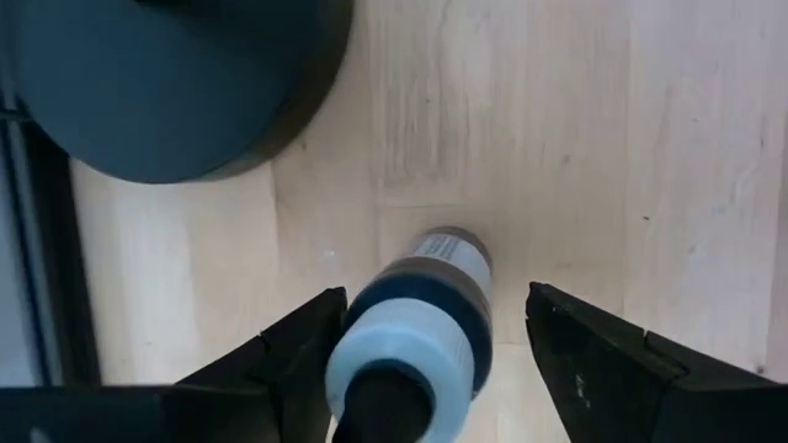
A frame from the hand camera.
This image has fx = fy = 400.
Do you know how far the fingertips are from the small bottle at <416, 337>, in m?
about 0.040 m

